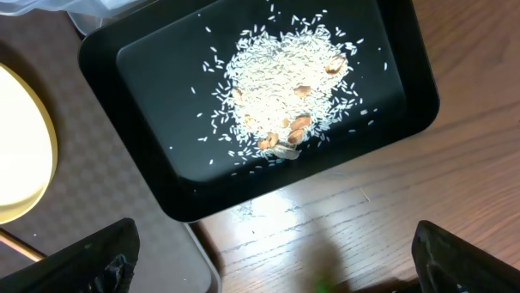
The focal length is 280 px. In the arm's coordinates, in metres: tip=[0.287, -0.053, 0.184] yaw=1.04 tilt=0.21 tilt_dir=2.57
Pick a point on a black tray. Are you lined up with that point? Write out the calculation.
Black tray: pixel (143, 54)
Spot straight below the gripper: (271, 135)
Error right in the image ≈ -0.123 m
Error up in the image ≈ 0.076 m
Image right, in the arm's axes = (cos(yaw), sin(yaw)) = (cos(1.04), sin(1.04)) = (0.506, 0.862)
Image up, in the arm's axes = (-sin(yaw), cos(yaw)) = (-0.862, 0.506)
Move = error right × image right + error up × image up = -0.123 × (0.506, 0.862) + 0.076 × (-0.862, 0.506) = (-0.128, -0.068) m
Goal = tip + move = (0.287, -0.053) + (-0.128, -0.068) = (0.159, -0.121) m
Distance to move = √((-0.128)² + (-0.068)²) = 0.145 m
Lined up (within 0.02 m)? 0.145 ≥ 0.02, so no
